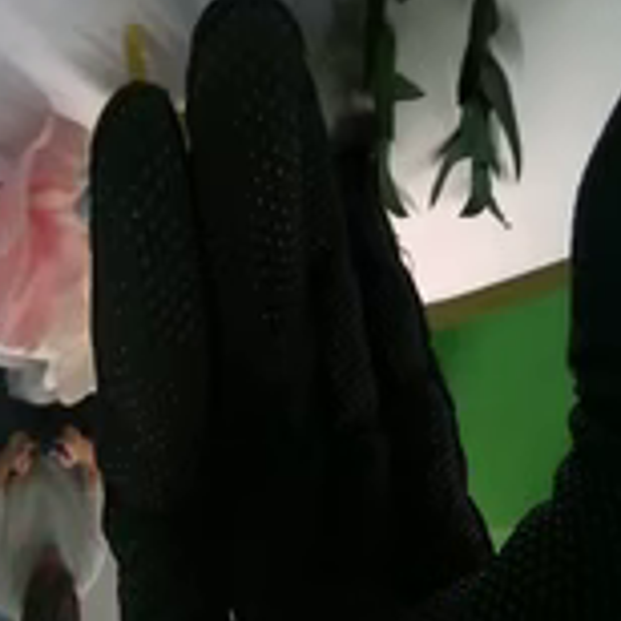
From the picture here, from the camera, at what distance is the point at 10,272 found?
0.373ft

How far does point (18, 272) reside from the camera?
0.114 meters

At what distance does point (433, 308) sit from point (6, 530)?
6.114 ft

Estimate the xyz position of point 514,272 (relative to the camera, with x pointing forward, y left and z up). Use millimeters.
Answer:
(265, -121, 13)

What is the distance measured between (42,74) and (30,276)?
0.028 metres

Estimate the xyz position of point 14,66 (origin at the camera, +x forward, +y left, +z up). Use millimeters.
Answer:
(111, 69, 32)

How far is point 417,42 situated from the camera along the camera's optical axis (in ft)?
0.387

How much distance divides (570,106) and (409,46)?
0.064 m

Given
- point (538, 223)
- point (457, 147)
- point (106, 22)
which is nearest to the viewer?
point (106, 22)

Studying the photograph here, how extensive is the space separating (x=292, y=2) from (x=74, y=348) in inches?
3.78

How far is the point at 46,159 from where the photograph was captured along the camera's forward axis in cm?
12.1

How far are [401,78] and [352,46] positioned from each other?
18mm

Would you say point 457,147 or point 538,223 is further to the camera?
point 538,223

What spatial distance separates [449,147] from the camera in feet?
0.512

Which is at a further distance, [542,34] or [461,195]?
[461,195]

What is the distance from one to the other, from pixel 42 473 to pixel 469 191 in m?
1.939

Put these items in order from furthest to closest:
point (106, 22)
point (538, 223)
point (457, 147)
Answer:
point (538, 223) → point (457, 147) → point (106, 22)

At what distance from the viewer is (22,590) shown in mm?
1639

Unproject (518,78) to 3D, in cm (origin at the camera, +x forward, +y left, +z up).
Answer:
(13.3, -6.1, 3.9)

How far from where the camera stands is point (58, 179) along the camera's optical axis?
0.125 meters

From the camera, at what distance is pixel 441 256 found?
0.744 ft

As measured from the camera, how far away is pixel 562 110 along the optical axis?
0.481 ft
